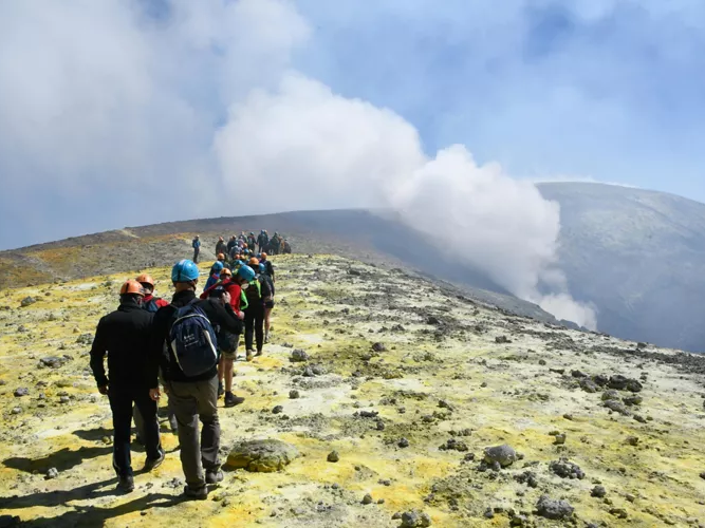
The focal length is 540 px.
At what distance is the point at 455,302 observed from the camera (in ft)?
74.4

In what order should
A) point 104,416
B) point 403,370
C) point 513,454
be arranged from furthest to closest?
point 403,370, point 104,416, point 513,454

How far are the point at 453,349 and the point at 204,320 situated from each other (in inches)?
395

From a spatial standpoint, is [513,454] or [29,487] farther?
[513,454]

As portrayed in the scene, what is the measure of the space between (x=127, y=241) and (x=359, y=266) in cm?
2992

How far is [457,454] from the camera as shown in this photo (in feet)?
23.5

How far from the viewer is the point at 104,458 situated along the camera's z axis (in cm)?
663

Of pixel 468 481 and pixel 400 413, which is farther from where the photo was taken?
pixel 400 413

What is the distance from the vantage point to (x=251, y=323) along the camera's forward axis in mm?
11579

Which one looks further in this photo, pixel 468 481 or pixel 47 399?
pixel 47 399

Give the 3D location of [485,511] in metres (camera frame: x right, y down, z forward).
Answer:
(1.36, 2.54, 5.58)

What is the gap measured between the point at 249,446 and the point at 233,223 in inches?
2454

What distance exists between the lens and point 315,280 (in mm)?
25817

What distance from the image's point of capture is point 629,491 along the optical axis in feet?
20.6

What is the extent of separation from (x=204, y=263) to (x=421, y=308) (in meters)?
18.3

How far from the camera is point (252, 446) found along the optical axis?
650 centimetres

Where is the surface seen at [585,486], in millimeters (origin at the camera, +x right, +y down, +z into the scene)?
(2689, 2577, 6343)

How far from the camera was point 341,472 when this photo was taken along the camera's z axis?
21.0 feet

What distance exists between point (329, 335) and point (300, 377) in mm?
4514

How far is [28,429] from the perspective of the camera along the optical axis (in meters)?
7.73

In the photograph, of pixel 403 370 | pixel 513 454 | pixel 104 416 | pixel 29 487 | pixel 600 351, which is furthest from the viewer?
pixel 600 351

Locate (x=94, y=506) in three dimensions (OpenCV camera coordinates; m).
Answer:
(-2.58, 2.42, 5.32)

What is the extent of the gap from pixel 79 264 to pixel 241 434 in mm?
36667
